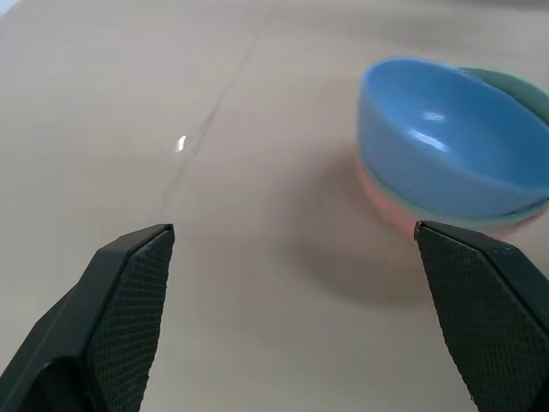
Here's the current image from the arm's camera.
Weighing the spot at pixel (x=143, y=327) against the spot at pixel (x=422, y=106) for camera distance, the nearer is the spot at pixel (x=143, y=327).
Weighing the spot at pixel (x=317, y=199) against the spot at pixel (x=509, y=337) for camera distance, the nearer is the spot at pixel (x=509, y=337).
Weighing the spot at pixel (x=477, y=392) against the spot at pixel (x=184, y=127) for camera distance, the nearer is the spot at pixel (x=477, y=392).
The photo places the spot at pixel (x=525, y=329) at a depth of 2.5 inches.
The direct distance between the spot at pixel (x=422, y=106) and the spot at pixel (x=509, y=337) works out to 10.4 inches.
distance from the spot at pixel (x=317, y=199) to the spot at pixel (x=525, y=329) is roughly 9.6 inches
